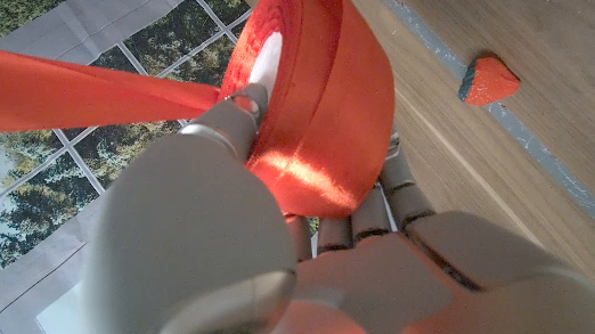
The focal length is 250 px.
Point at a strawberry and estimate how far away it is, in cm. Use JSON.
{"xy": [487, 80], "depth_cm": 25.2}
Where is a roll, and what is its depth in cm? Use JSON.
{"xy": [319, 89], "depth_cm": 9.7}
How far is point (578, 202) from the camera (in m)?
0.29
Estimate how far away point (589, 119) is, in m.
0.23
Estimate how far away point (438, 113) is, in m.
0.36
